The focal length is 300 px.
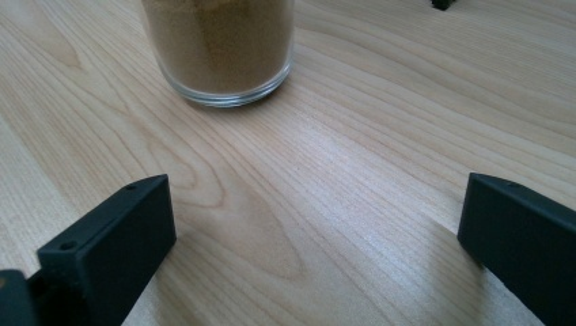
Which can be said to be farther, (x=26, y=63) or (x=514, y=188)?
(x=26, y=63)

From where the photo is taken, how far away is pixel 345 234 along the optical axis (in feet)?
0.292

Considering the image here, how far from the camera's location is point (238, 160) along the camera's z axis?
0.104 m

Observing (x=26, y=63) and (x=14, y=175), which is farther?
(x=26, y=63)

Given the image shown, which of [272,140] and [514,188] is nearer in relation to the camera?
[514,188]

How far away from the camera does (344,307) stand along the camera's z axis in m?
0.077

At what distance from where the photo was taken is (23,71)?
5.27 inches

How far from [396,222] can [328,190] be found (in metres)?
0.023

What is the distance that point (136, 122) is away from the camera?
0.114 m

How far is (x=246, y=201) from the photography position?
3.74 inches

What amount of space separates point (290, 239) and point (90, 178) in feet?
0.232

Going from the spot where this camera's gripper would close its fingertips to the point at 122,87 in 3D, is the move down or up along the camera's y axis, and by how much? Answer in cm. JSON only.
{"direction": "up", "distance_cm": 3.9}

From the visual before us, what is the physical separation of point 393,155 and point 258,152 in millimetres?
48

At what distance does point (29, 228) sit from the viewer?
0.290 feet

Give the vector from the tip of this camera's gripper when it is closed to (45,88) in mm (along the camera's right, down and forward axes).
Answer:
(-113, -38, 14)

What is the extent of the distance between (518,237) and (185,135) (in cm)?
10.4

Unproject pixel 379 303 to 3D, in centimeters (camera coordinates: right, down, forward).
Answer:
(2.4, 3.7, 7.8)

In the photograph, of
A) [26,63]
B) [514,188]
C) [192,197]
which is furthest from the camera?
[26,63]

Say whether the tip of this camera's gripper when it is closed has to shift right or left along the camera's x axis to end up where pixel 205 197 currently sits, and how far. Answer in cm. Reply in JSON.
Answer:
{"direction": "left", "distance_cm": 3.5}

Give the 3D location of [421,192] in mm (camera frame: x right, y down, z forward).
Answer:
(44, 10, 97)

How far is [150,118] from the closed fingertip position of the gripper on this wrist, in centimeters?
6.7

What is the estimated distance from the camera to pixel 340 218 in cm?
9.2

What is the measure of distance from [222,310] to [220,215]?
0.028 m

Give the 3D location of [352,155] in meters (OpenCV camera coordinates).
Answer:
(0.023, -0.003, 0.106)

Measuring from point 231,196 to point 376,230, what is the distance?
4.7cm

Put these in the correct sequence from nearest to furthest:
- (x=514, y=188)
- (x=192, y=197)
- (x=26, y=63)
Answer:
(x=514, y=188), (x=192, y=197), (x=26, y=63)

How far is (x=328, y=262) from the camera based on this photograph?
0.276ft
